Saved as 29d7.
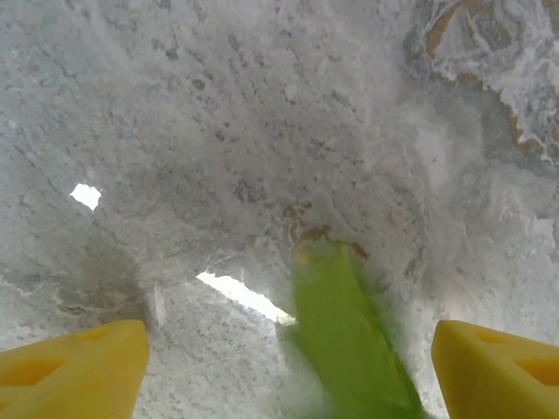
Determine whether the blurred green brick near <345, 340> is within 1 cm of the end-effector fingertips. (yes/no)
No
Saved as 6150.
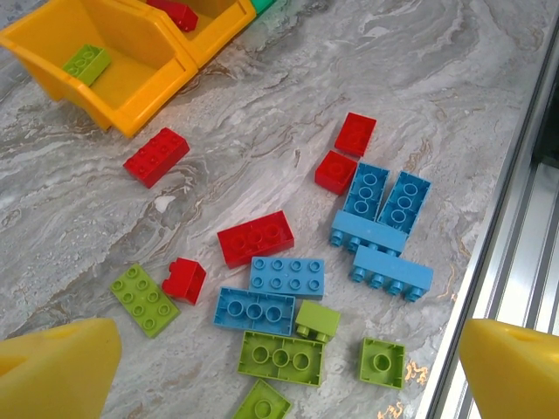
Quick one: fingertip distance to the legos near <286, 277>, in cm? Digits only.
20.2
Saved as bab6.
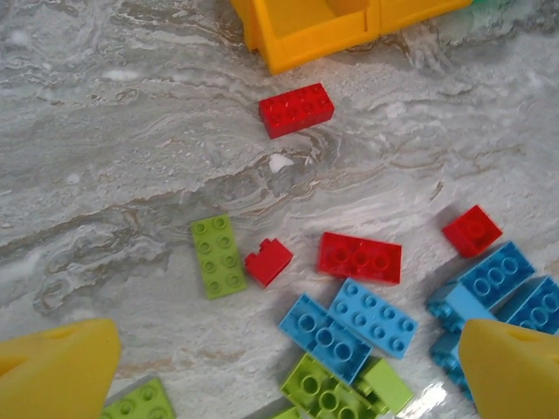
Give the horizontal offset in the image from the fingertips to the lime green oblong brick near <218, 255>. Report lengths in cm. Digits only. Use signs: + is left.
5.5
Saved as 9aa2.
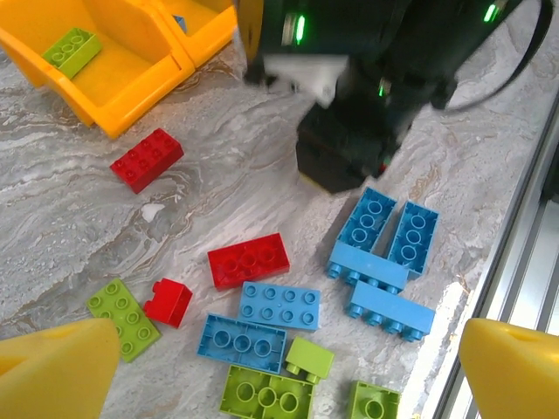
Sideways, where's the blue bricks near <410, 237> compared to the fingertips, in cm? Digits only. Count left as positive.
-11.0
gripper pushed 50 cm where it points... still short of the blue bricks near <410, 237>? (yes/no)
No
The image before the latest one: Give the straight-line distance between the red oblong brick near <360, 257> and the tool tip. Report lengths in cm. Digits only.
19.0
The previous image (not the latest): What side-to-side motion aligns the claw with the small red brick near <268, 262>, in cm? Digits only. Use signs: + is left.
1.4
